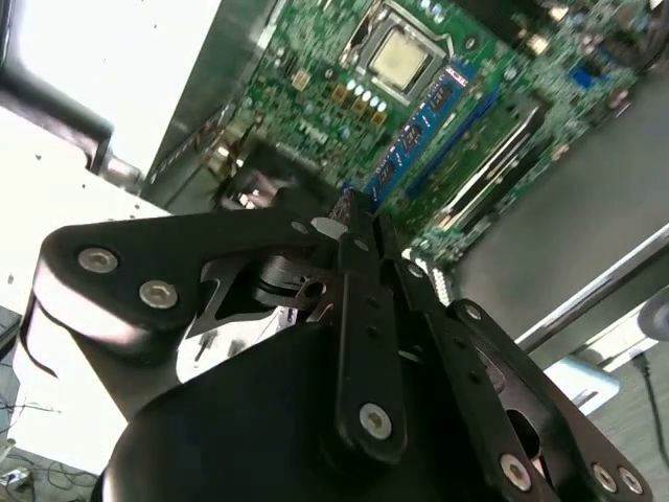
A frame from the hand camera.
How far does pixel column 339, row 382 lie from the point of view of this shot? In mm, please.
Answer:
Its depth is about 69 millimeters.
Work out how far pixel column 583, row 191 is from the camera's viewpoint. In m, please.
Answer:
It's roughly 0.304 meters from the lens.
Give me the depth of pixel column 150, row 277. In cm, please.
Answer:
Looks like 7.7 centimeters.
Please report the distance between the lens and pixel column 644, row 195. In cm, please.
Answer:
Looks like 25.7 centimeters.
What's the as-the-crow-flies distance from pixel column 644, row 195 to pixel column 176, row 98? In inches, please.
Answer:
My estimate is 11.0 inches.
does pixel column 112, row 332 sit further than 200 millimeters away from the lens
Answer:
nope
